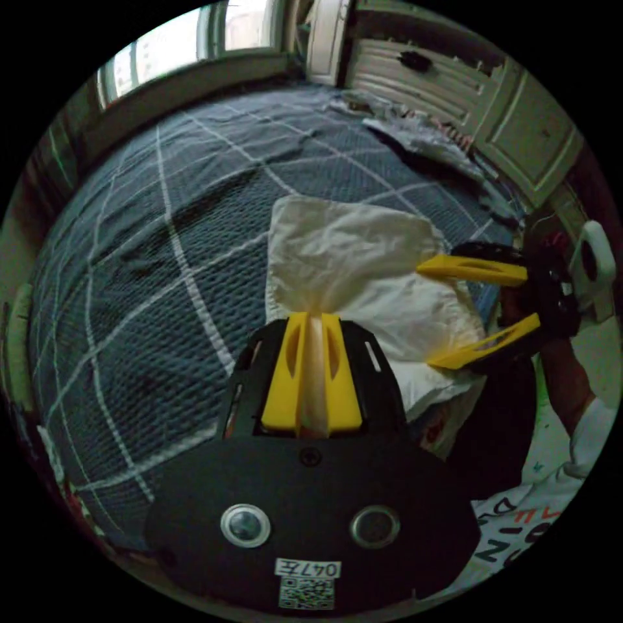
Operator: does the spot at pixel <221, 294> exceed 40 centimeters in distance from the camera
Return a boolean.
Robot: false
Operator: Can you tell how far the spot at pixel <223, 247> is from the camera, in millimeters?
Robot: ~221 millimeters
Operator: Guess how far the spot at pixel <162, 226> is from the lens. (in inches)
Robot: ~8.7 inches
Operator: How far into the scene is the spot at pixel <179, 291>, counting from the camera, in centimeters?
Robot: ~19.3 centimeters
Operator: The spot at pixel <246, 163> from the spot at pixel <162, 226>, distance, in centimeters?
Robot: ~21.9 centimeters
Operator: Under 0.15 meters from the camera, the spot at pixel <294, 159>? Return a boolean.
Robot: false
